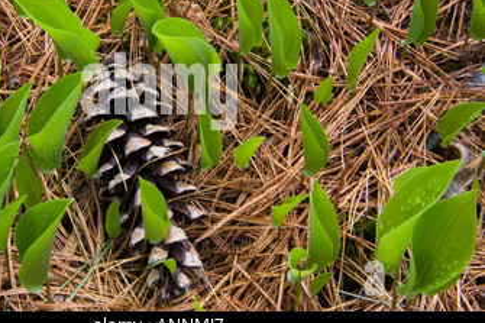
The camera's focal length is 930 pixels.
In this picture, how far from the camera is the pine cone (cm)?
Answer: 50.7cm
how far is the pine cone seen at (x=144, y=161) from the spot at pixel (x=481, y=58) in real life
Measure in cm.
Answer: 22.2cm
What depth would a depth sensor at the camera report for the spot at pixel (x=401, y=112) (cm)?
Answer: 54.8cm
